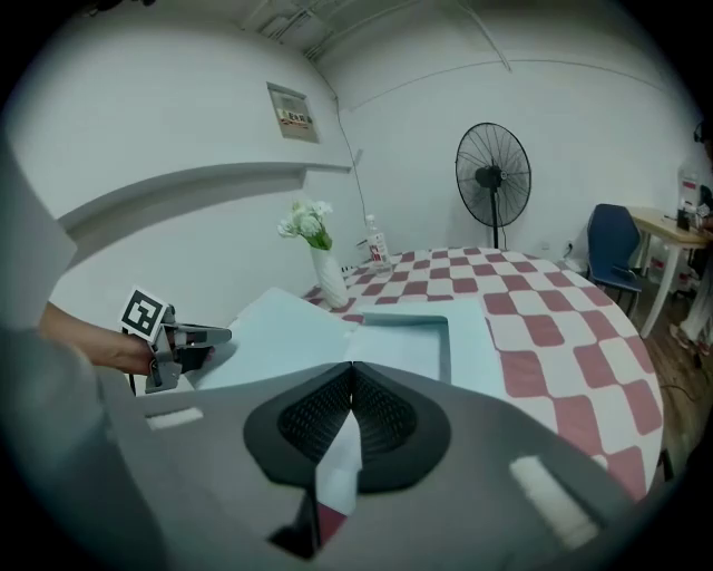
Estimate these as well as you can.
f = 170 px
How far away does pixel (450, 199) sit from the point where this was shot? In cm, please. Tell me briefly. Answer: 135 centimeters or so.
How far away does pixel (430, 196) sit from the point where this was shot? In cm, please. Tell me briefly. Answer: 143 centimeters or so.
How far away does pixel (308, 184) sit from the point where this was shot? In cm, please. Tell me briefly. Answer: 121 centimeters or so.
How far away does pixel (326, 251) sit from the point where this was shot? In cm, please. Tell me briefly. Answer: 45 centimeters or so.
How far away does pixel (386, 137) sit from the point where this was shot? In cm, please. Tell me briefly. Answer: 134 centimeters or so.
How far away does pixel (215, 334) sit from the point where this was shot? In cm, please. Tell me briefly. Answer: 24 centimeters or so.
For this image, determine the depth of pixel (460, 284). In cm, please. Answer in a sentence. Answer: The camera is 41 centimeters from pixel (460, 284).
